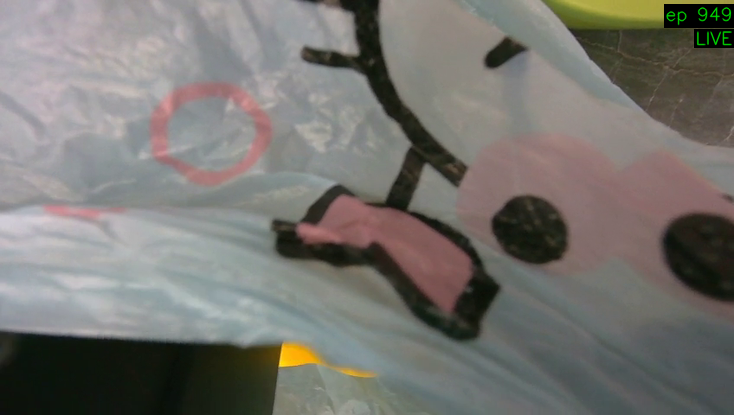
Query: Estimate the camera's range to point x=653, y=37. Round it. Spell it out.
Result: Sixteen centimetres
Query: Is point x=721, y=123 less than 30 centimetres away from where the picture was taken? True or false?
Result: True
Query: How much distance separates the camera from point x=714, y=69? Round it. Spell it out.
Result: Sixteen centimetres
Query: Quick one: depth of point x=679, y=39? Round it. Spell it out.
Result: Sixteen centimetres
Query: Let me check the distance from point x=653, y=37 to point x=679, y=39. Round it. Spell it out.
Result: One centimetre
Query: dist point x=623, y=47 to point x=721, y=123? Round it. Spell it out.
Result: Five centimetres
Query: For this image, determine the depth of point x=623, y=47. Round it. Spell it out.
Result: Sixteen centimetres
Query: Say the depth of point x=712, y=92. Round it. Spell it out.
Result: Sixteen centimetres
